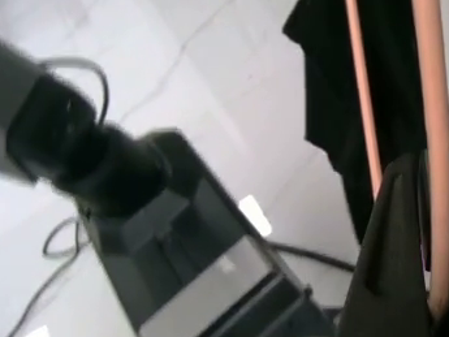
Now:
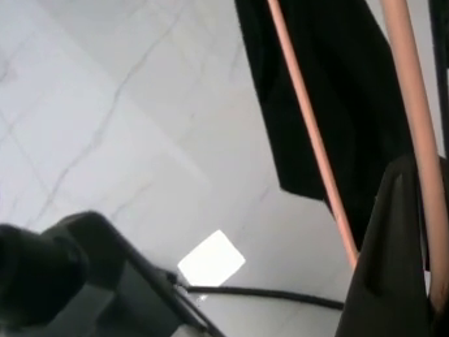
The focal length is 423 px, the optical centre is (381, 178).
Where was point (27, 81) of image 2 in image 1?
[102, 27]
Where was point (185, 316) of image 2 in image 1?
[249, 228]
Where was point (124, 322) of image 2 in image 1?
[195, 226]
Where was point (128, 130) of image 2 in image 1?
[188, 84]
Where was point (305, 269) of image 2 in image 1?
[338, 236]
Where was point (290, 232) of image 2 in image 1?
[329, 199]
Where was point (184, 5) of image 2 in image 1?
out of view
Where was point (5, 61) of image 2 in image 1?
[85, 7]
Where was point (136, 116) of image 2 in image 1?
[197, 72]
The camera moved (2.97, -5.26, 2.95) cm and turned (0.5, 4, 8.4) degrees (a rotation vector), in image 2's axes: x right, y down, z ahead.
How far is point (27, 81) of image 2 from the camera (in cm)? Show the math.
Same point in image 1: (102, 27)
Lens distortion: too large to triangulate
Depth ~ 179.6 cm
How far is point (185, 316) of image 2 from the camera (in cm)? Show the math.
Same point in image 1: (249, 228)
Lens distortion: small
Corrected for the turn = (249, 228) rotated by (-0.5, -4, -8.4) degrees = (225, 254)
Disparity in y = 254 - 316 = -62 px
Pixels from centre = 254 - 178 = 76 px
Depth = (focal length * move down - pixels from centre * move ahead) / disparity = (423 * (-5.26) - 76 * 2.95) / (-62) = (-2224.98 - 224.2) / (-62) = -2449.18 / (-62) = 39.5 cm
